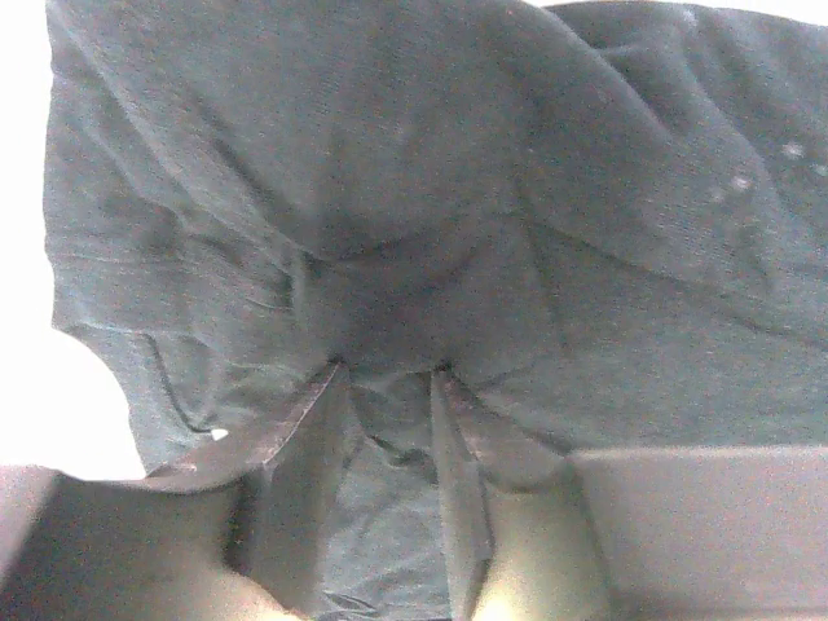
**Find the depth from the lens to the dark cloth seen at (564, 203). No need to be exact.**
12 cm.

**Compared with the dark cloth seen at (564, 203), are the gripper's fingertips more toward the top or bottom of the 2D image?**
Bottom.

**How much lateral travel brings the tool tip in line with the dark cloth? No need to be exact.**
Right: 4 cm.

